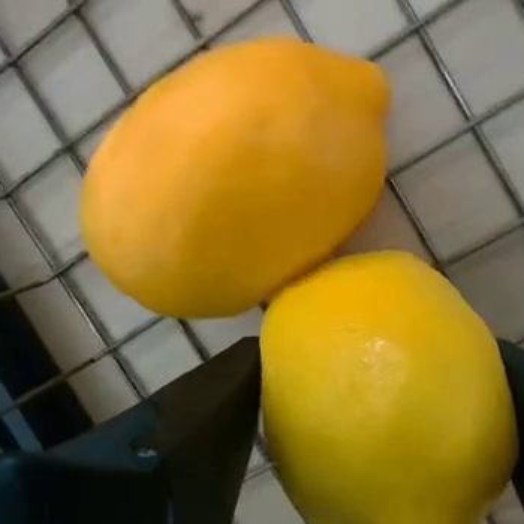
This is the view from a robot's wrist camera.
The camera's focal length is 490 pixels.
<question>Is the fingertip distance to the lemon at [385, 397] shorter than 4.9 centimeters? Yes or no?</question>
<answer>yes</answer>
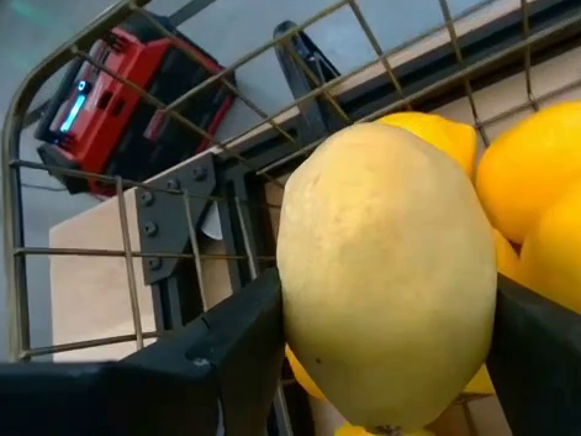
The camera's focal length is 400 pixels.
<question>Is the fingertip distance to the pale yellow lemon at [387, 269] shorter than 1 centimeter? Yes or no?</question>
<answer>no</answer>
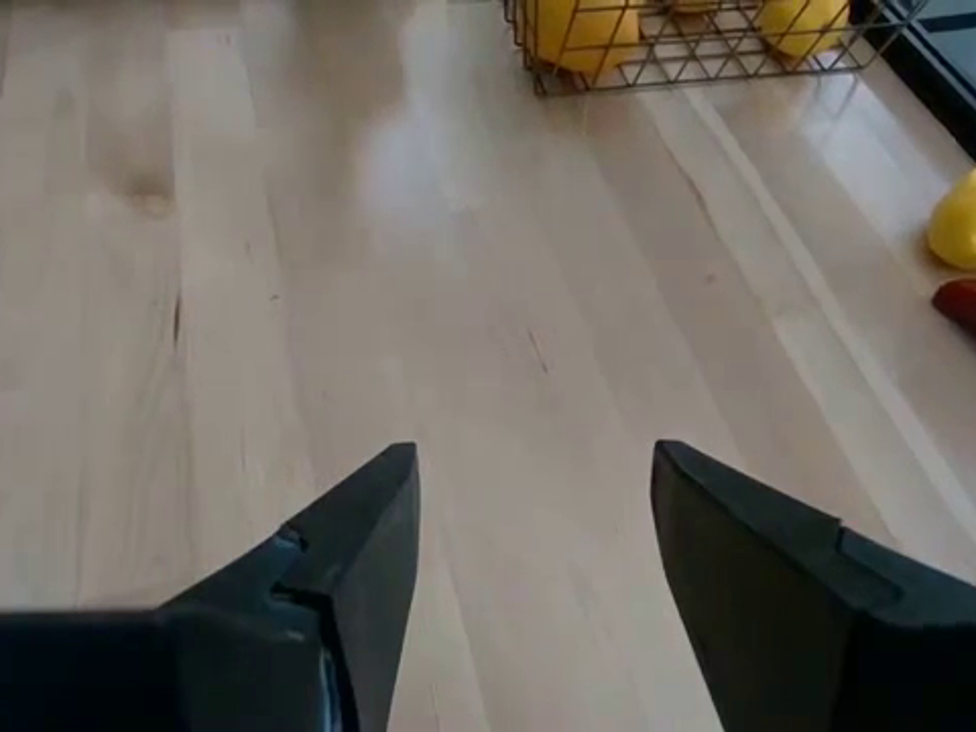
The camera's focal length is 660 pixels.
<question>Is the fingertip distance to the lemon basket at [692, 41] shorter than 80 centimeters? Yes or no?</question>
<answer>yes</answer>
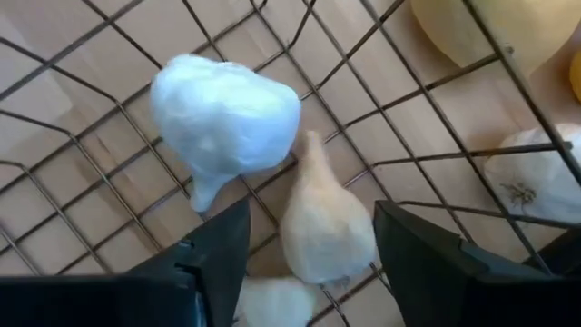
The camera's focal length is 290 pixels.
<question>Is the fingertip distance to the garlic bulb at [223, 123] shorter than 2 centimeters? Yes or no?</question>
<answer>no</answer>
